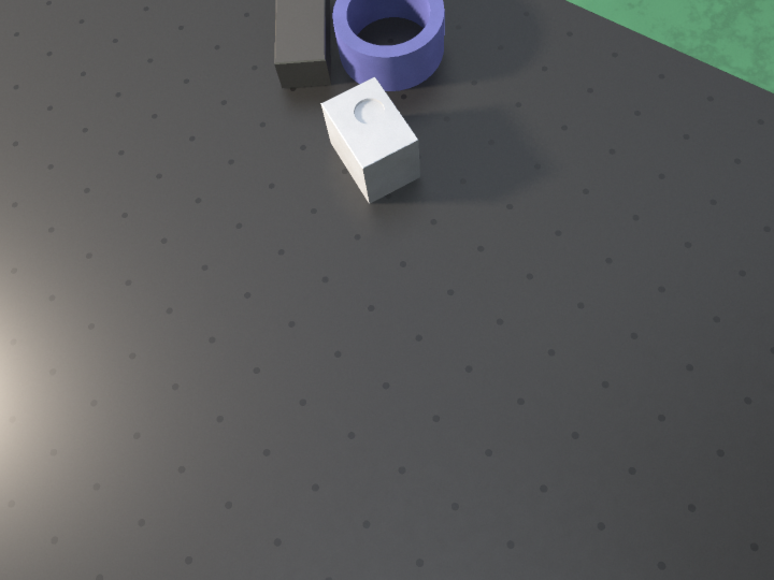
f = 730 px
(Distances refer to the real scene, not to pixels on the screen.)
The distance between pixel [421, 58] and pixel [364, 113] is 3.6 inches.
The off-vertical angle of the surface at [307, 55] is 88°.
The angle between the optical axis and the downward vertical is 22°.
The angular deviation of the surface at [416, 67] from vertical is 0°.
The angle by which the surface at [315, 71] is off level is 90°.
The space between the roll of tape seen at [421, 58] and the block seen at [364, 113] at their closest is 1.2 inches.
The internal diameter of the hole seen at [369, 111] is 1.0 inches.
